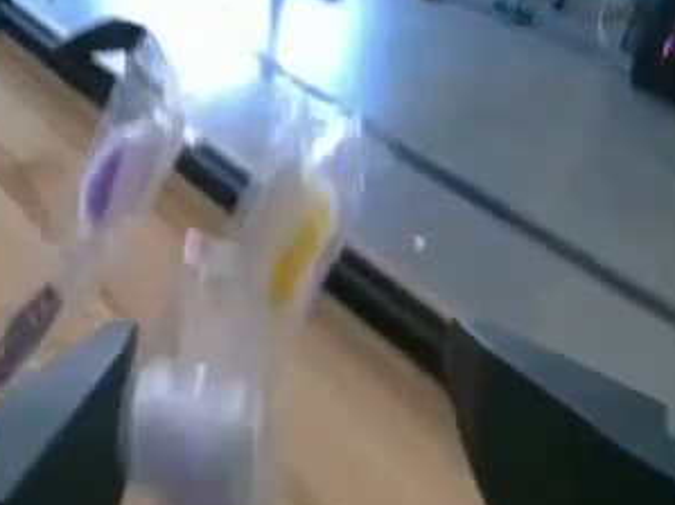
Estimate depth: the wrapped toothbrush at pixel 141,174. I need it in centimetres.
17.5

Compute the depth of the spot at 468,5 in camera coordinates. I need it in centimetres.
315.0

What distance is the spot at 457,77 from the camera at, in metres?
2.601

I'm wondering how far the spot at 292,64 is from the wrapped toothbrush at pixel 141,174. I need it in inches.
95.2

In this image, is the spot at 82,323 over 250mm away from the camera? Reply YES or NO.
YES

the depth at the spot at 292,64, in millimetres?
2507

